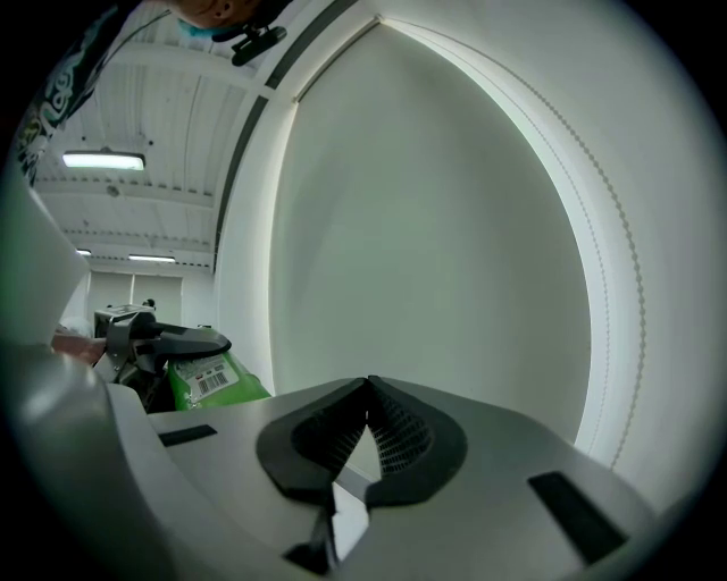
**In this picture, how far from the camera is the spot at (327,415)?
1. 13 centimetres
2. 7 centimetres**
2

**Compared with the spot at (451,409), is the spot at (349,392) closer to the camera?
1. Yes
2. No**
2

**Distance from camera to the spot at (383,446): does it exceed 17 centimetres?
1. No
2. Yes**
1

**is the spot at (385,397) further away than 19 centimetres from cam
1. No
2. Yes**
1

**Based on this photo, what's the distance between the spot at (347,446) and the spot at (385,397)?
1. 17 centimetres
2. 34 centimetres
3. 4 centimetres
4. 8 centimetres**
3

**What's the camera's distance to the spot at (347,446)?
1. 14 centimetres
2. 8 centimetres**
2

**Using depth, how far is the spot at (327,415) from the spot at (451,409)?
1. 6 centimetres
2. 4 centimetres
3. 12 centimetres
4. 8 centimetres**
1

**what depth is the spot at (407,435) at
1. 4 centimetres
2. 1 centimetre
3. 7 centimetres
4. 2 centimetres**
3

